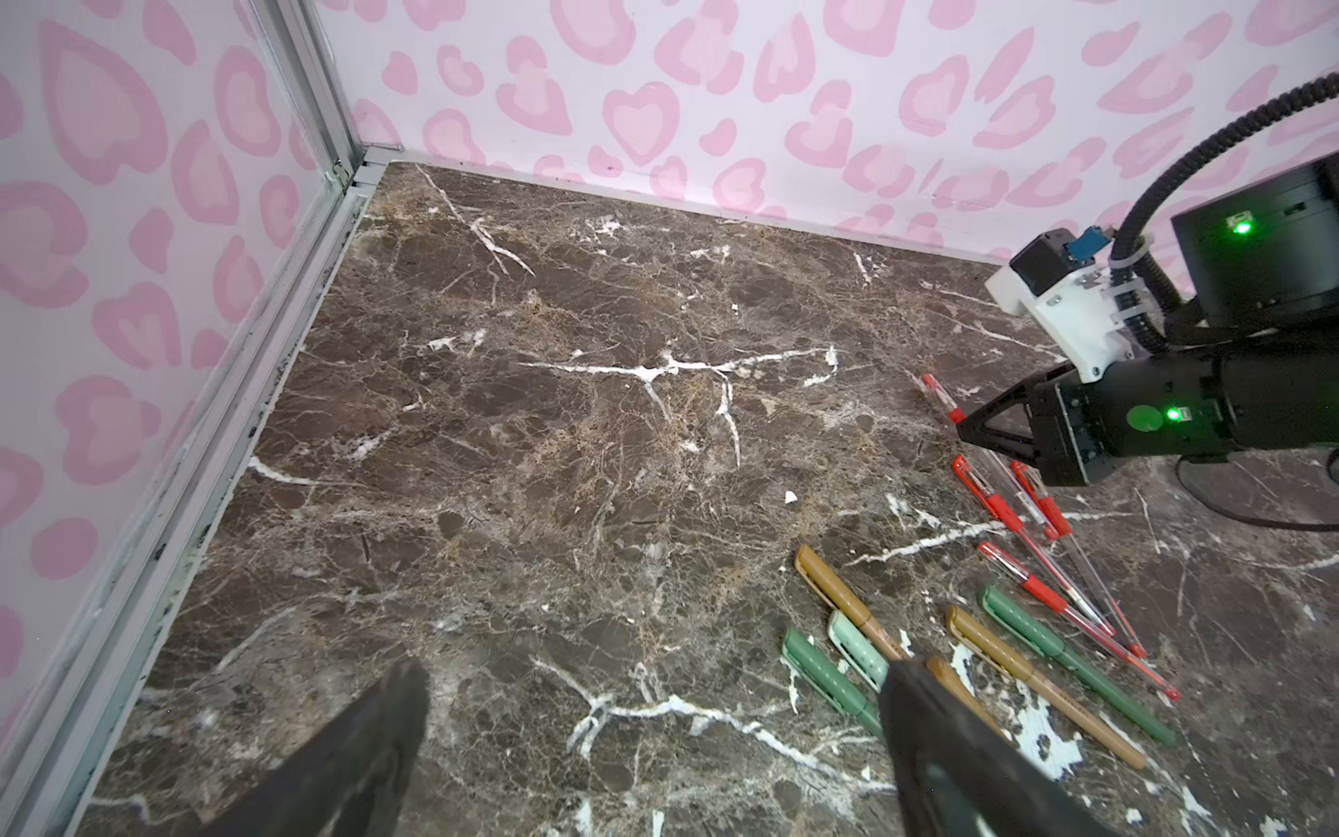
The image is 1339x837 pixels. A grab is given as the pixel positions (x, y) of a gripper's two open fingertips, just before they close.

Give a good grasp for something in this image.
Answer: [[1031, 710], [1040, 664]]

